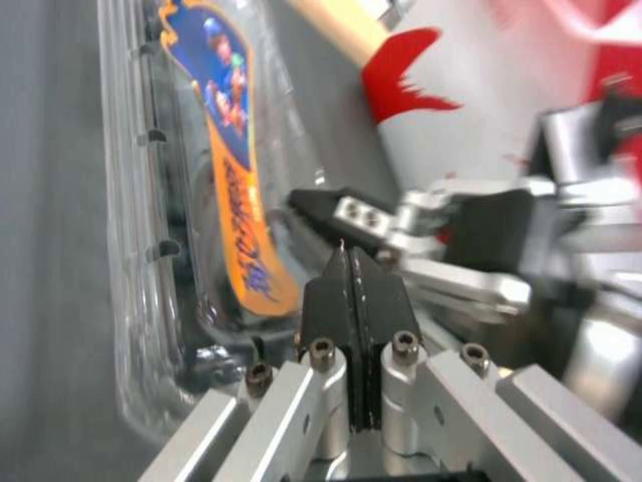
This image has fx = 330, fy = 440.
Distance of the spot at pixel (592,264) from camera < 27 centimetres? yes
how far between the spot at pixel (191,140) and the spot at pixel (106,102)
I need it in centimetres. Around 3.9 centimetres.
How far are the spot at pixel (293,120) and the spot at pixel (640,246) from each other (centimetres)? I'd say 21.3 centimetres.
